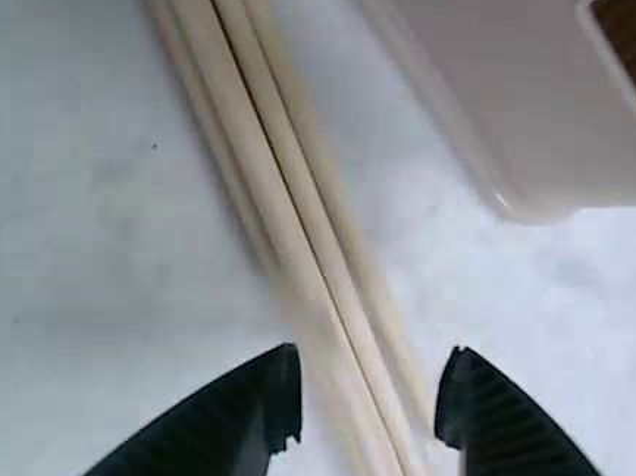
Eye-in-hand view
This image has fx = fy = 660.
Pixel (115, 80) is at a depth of 0.147 metres.
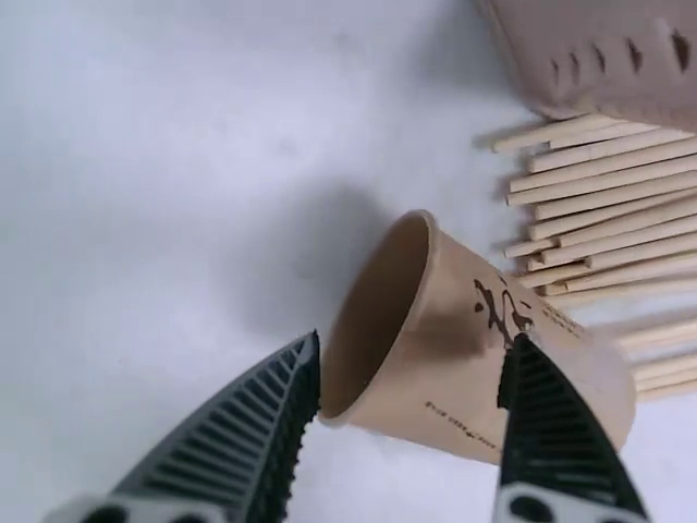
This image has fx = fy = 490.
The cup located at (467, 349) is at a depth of 0.134 metres.
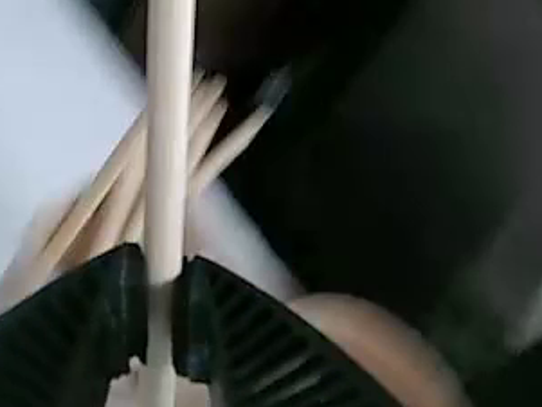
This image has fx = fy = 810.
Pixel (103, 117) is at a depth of 0.496 metres.
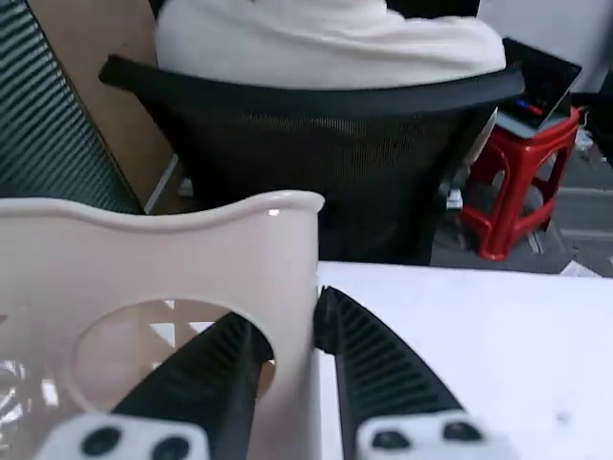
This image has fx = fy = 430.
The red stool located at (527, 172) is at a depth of 1.087 metres.
